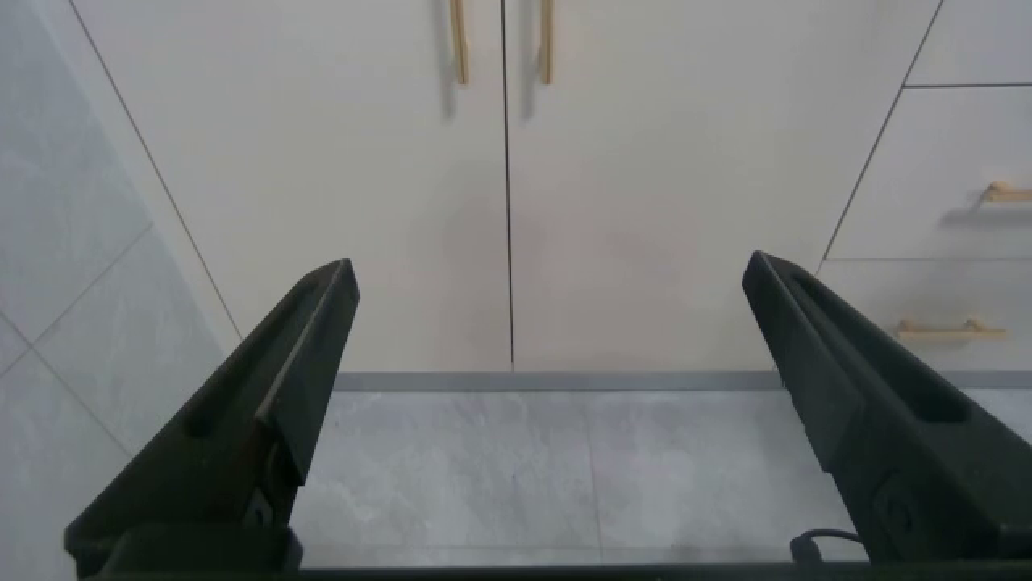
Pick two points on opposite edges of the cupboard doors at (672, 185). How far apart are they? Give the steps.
Physical span ~ 40.4 cm
Endpoints: (511, 185), (855, 185)
Span in the image = 855 - 511 = 344 px
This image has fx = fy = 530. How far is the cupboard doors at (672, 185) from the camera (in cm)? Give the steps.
Depth = focal length * physical span / span in the image = 530 * 40.4 / 344 = 62.2 cm
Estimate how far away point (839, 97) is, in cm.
54.5
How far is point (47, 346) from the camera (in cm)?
51.7
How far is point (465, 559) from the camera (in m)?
0.775
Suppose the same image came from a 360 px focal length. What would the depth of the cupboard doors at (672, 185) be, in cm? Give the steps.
Depth = focal length * physical span / span in the image = 360 * 40.4 / 344 = 42.3 cm
